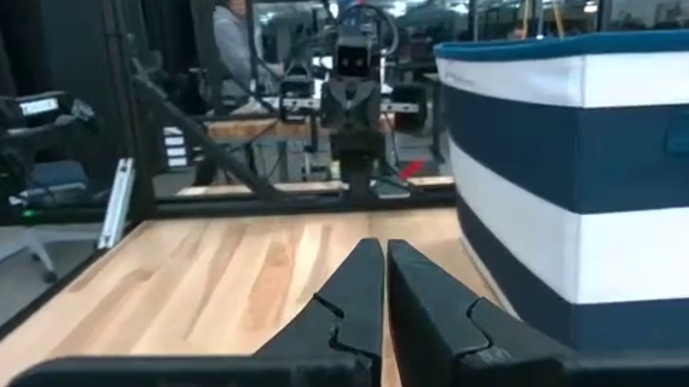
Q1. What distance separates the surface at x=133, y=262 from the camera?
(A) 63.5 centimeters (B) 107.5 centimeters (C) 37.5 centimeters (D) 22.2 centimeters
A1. A

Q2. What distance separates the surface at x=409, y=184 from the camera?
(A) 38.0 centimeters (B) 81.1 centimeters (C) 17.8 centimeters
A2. B

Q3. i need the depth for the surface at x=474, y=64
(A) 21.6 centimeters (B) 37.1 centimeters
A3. B

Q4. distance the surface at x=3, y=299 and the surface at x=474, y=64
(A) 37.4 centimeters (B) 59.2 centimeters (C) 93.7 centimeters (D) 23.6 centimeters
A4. B

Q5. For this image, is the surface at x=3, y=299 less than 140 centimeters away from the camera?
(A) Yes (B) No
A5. A

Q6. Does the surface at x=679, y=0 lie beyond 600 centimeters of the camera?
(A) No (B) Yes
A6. A

